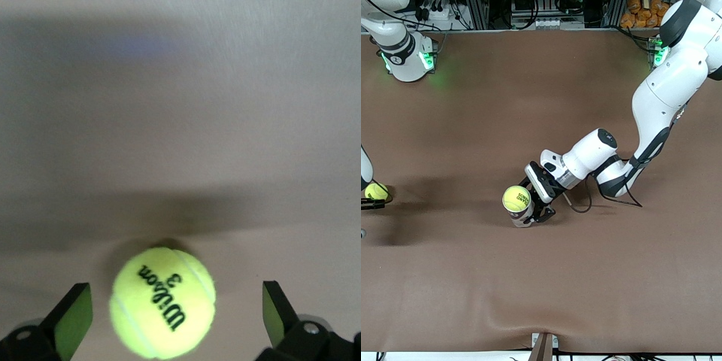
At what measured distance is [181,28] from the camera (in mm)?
149

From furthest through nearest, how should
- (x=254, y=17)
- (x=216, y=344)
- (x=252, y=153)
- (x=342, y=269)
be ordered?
1. (x=216, y=344)
2. (x=342, y=269)
3. (x=252, y=153)
4. (x=254, y=17)

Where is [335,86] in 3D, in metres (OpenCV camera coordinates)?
(0.092, -0.056, 0.167)

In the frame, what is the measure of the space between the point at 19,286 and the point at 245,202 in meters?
0.175

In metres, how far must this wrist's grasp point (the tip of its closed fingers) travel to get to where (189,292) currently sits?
0.012

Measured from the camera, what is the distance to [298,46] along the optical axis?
0.513ft

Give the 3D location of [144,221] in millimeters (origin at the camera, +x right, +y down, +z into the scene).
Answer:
(-24, 28, 200)

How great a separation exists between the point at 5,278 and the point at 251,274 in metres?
0.183

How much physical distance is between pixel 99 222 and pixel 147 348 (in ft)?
0.272

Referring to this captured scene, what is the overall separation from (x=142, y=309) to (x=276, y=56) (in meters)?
0.161

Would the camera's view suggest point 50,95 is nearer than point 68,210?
Yes

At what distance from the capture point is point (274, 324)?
0.124 meters

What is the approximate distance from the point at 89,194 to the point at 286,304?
0.130 metres

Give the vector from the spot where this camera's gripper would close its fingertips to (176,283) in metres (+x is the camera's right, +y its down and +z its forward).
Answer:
(-0.001, 0.000, 0.007)

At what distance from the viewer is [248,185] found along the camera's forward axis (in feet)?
0.634

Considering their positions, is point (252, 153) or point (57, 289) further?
point (57, 289)

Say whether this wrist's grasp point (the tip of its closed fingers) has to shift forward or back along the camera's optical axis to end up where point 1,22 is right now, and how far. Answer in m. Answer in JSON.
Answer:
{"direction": "back", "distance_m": 0.020}

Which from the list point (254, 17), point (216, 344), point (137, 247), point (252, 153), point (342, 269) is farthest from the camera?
point (216, 344)

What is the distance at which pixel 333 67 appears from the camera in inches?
6.39

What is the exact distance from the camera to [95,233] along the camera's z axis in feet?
0.663

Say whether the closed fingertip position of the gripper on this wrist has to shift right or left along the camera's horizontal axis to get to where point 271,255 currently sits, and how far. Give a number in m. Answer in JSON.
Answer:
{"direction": "right", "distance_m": 0.072}

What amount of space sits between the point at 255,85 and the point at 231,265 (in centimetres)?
13.4

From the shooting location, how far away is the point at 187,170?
0.185 m

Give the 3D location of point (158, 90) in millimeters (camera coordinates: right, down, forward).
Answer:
(-12, -50, 162)

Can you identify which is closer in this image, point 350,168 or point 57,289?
point 350,168

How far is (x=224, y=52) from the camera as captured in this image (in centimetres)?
15.6

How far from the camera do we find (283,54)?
0.158 m
